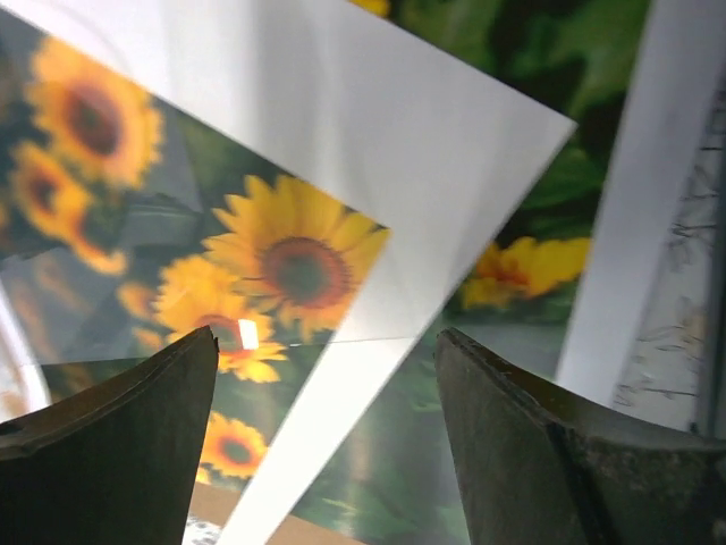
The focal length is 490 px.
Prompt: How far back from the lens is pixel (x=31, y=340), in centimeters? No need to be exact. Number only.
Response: 26

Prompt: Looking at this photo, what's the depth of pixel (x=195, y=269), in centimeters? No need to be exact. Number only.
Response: 19

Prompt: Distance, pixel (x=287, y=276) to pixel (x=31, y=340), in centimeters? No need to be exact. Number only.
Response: 18

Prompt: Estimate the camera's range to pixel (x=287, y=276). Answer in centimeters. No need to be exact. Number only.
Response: 17

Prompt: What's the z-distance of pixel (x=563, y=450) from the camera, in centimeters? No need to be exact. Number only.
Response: 7

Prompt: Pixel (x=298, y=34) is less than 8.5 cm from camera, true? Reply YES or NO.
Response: NO.

